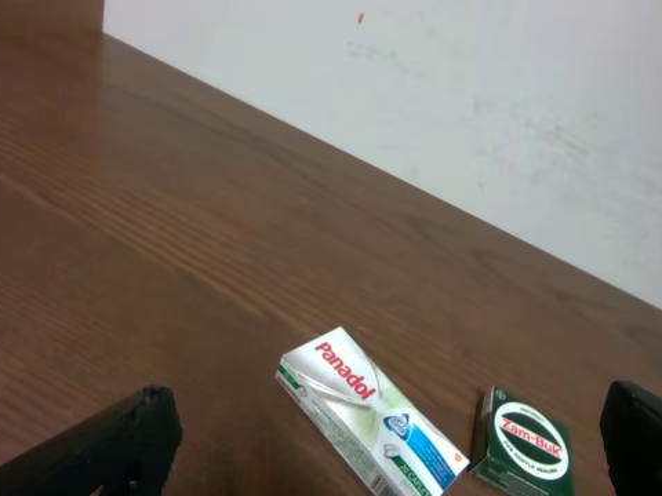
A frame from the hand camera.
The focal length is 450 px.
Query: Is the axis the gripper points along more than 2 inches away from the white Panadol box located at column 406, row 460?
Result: yep
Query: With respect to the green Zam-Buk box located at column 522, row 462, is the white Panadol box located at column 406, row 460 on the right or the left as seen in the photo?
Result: left
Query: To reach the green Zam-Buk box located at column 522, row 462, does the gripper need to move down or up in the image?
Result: down
